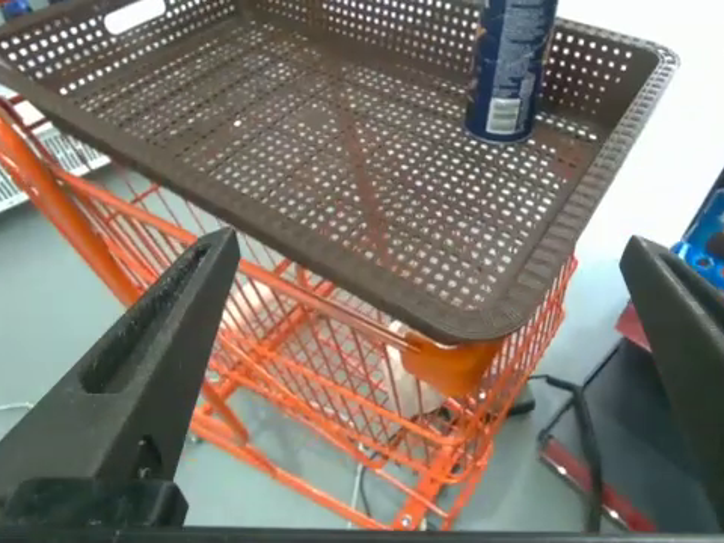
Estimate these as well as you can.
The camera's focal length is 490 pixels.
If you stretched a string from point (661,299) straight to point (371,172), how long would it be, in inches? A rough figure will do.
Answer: 14 in
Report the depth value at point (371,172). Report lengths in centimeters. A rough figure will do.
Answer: 44 cm
